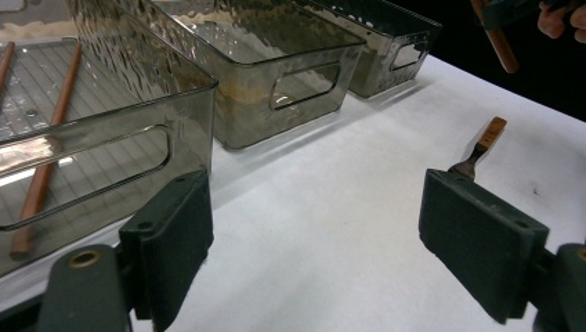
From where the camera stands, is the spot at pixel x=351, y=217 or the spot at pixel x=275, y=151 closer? The spot at pixel x=351, y=217
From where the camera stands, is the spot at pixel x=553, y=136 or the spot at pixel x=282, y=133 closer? The spot at pixel x=282, y=133
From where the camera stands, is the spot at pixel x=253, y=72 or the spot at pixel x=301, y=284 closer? The spot at pixel x=301, y=284
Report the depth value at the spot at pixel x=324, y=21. 30.8 cm
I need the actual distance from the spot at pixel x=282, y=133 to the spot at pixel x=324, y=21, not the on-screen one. 13.0 cm
